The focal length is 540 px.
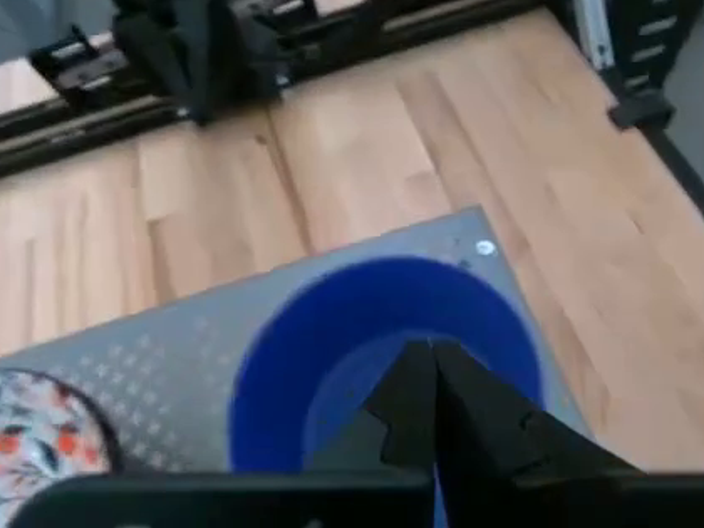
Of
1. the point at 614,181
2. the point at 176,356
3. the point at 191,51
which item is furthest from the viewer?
the point at 614,181

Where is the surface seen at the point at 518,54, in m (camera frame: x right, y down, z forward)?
(0.180, -0.225, 0.577)

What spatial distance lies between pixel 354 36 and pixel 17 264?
0.41 metres

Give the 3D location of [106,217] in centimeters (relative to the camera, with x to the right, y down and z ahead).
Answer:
(-24.0, -4.6, 54.7)

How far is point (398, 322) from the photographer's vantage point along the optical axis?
25.2 centimetres

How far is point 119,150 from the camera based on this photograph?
58.9 centimetres

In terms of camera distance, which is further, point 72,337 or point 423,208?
point 423,208

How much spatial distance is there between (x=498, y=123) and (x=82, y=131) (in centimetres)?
43.2

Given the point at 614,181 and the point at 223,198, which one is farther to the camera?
the point at 223,198

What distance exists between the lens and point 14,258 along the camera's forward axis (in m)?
0.54

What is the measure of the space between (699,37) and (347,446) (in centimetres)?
213.2

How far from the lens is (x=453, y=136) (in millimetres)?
534

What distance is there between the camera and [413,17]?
0.62 meters

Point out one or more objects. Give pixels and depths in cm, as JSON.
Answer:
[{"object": "dark blue bowl", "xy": [331, 331], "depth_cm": 24.4}]

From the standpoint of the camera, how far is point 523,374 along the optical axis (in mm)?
206

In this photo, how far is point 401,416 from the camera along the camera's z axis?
72 millimetres

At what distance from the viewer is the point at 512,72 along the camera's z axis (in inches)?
22.27

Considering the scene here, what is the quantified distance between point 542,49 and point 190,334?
0.49 metres
